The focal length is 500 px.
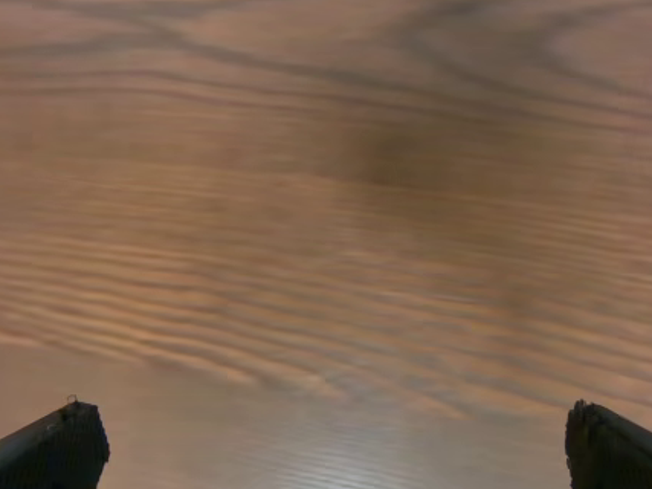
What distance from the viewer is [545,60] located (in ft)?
1.10

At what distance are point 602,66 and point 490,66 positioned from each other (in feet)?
0.23

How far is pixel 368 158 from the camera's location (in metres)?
0.34

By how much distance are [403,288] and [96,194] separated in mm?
236

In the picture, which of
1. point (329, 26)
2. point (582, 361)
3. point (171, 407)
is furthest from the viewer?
point (329, 26)

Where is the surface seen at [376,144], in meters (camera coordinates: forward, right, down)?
(0.343, 0.035, -0.069)

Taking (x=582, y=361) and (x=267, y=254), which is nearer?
(x=582, y=361)

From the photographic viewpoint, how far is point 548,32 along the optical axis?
13.32 inches

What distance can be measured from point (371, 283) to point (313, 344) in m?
0.06

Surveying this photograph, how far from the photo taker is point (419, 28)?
354 millimetres

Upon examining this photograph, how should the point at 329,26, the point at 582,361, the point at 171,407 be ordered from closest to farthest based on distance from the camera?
the point at 582,361 < the point at 171,407 < the point at 329,26

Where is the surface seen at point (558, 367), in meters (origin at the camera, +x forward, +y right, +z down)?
(0.296, 0.140, 0.074)

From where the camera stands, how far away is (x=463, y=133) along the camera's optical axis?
0.33 meters

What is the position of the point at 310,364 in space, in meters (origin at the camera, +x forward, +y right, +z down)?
(0.321, -0.010, 0.078)

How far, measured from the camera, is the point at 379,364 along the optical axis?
31.4 centimetres

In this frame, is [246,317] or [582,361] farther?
[246,317]

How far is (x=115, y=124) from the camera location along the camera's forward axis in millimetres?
380

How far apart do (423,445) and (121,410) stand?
20.3cm

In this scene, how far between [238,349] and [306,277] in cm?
6.6

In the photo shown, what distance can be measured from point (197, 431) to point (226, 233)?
0.441 ft

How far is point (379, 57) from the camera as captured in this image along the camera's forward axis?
1.165 feet

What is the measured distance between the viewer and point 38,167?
1.260ft

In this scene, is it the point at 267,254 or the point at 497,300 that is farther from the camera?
the point at 267,254
